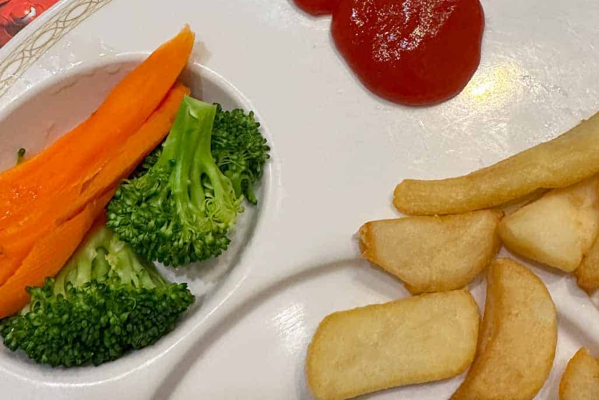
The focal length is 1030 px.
| the golden brown fry at x=392, y=345 camera depth | 32.6 centimetres |
| the green broccoli floret at x=178, y=197 camera depth | 34.9 centimetres |
| the golden brown fry at x=392, y=345 breadth | 2.6 centimetres |
| the green broccoli floret at x=178, y=197 aperture needed | 4.1 centimetres |
| line length the golden brown fry at x=392, y=345 to the green broccoli floret at x=178, y=197 | 8.7 centimetres |
| the golden brown fry at x=392, y=345 max extent | 5.6 centimetres |
